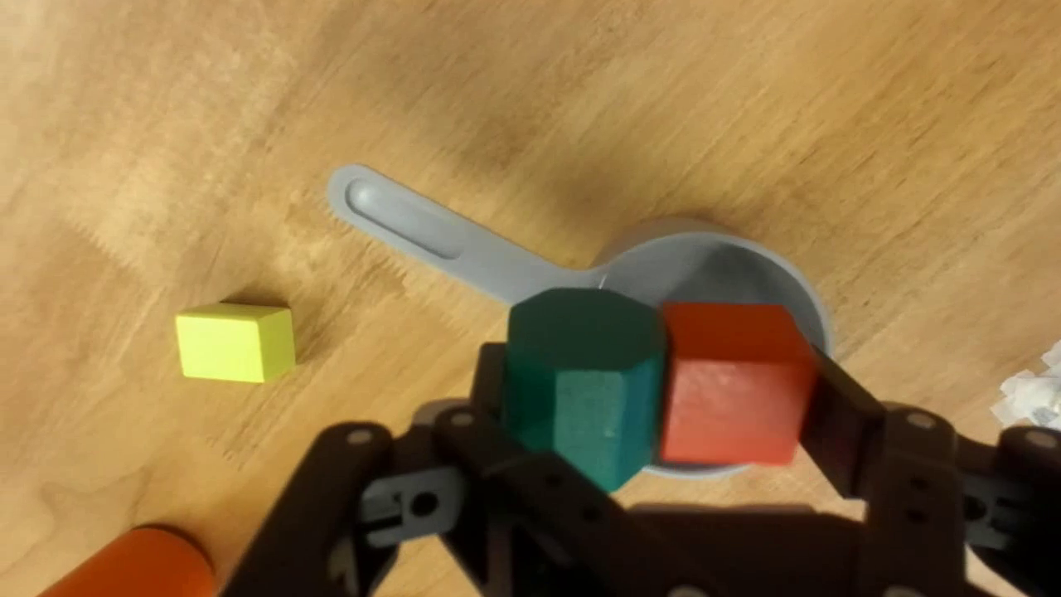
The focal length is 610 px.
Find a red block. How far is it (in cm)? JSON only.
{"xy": [733, 382], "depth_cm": 14.1}
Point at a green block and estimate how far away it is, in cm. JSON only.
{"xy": [588, 374], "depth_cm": 13.1}
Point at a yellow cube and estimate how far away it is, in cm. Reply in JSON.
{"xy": [230, 342], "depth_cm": 24.1}
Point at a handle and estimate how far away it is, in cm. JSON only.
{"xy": [431, 232], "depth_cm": 19.1}
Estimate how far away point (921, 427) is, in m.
0.117
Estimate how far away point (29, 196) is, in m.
0.259
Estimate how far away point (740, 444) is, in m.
0.147
